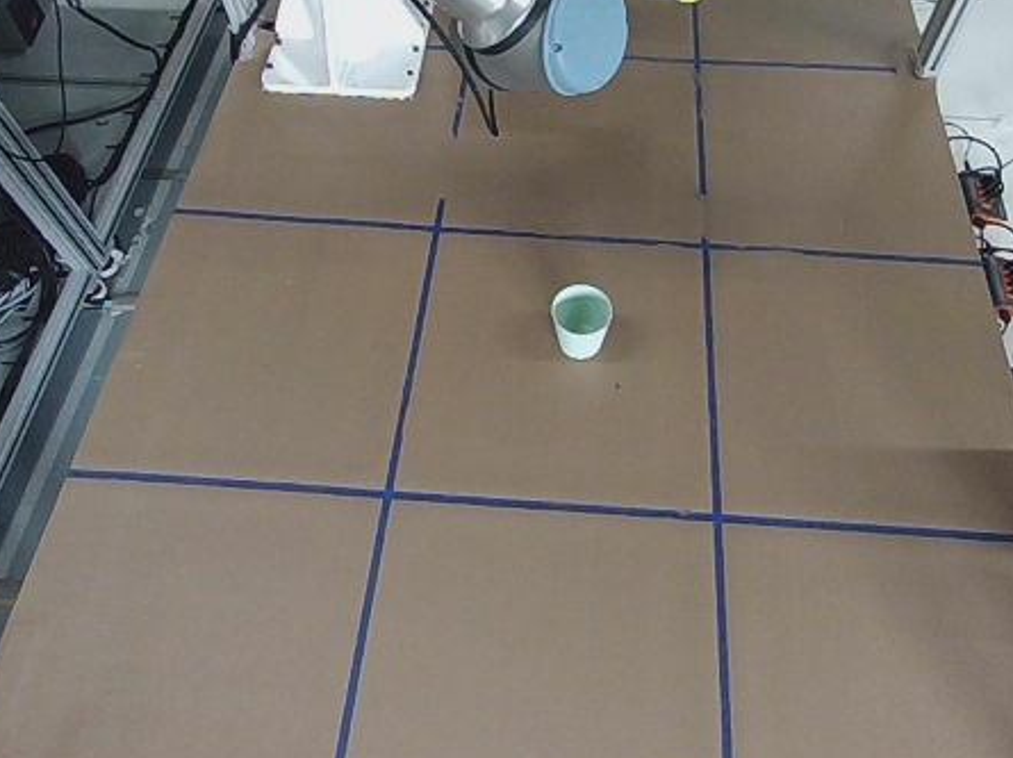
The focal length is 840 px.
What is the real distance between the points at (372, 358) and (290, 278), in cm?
18.6
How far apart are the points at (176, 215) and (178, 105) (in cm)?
143.7
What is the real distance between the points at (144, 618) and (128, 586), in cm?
4.3
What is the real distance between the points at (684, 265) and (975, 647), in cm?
57.9
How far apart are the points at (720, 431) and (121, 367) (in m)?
0.790
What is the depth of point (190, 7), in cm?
261.3
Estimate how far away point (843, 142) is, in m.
1.351
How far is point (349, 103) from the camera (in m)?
1.402
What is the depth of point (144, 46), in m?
2.528
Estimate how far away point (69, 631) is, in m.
0.933
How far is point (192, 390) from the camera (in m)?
1.102
